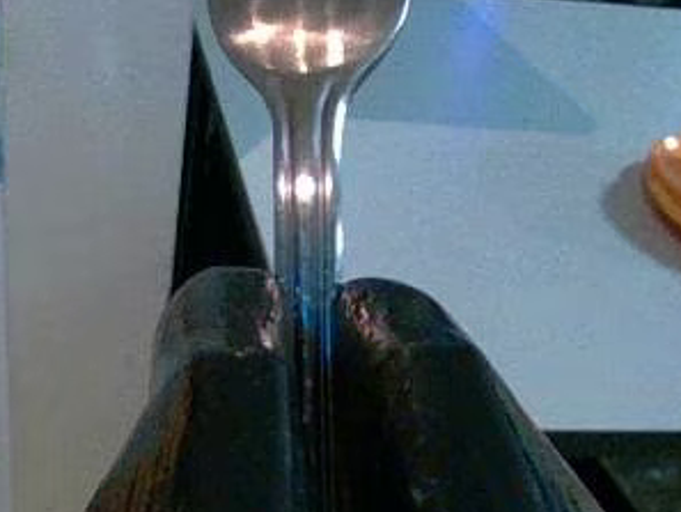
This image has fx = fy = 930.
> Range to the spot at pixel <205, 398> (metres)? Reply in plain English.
Seen from the camera, the spot at pixel <205, 398> lies at a depth of 0.070 m.
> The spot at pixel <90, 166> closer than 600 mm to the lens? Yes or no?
Yes.
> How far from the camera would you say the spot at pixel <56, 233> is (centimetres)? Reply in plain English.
The distance from the camera to the spot at pixel <56, 233> is 44.0 cm.
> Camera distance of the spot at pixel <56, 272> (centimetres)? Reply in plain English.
The distance from the camera to the spot at pixel <56, 272> is 45.1 cm.
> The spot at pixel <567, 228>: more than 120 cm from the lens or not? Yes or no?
No.
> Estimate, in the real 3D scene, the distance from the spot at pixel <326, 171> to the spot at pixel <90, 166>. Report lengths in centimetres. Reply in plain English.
The spot at pixel <326, 171> and the spot at pixel <90, 166> sit about 33.8 cm from each other.
